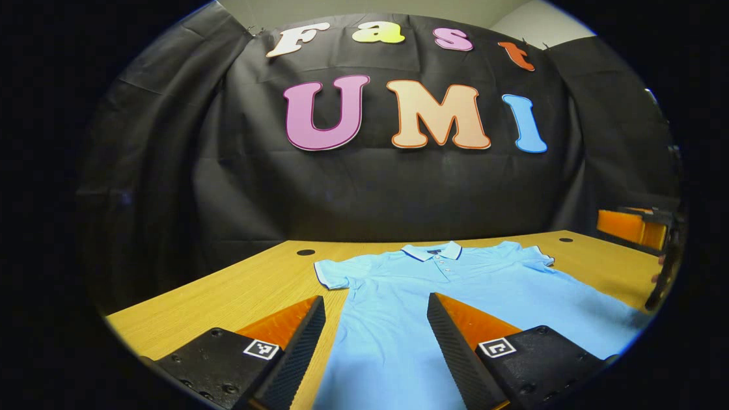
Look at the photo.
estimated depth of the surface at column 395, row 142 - 62cm.
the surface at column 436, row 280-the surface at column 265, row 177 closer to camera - The surface at column 436, row 280.
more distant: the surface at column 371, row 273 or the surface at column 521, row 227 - The surface at column 521, row 227.
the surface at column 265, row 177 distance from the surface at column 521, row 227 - 92cm.
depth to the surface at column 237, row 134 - 64cm.
